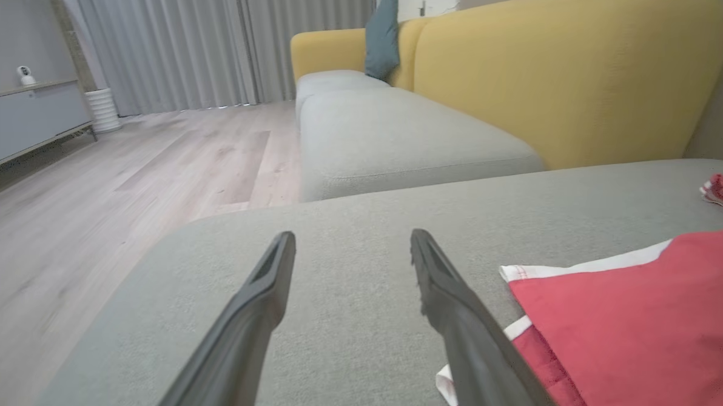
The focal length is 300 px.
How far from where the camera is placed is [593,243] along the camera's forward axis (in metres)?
0.314

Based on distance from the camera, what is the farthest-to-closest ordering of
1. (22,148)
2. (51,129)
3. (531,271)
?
(51,129)
(22,148)
(531,271)

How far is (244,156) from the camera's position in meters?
1.824

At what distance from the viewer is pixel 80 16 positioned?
9.126 ft

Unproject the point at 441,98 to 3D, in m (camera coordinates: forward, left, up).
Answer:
(1.300, -0.343, 0.450)

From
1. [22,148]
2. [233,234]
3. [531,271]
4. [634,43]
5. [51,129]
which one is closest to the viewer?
[531,271]

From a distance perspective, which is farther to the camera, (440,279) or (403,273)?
(403,273)

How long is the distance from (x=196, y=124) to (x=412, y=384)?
3.076 m

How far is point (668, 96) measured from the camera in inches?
23.94

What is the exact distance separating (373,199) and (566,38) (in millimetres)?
613

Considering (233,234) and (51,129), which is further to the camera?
(51,129)

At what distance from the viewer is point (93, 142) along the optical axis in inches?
92.93

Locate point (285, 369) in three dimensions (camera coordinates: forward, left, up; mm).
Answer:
(213, 57, -125)

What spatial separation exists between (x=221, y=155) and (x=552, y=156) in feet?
5.826

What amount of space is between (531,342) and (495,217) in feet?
0.612

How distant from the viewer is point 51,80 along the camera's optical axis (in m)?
2.290

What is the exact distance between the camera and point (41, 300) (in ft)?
2.597

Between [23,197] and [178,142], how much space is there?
0.953m

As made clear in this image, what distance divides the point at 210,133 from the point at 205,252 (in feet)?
7.637

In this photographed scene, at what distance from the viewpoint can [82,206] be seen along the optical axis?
1313 millimetres

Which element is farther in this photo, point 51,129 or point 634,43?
point 51,129

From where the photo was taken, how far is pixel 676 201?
38.3 centimetres

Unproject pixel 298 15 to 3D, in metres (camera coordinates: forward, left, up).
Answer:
(3.237, 0.681, 2.044)
